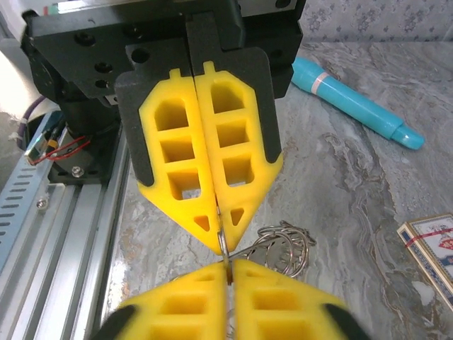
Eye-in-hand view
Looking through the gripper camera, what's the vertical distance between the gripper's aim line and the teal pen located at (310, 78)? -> up 17mm
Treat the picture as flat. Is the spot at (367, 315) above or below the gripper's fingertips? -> below
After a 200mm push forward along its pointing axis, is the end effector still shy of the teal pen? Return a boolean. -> true
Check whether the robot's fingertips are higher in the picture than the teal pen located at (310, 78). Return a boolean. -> false
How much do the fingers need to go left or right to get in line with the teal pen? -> right 133mm
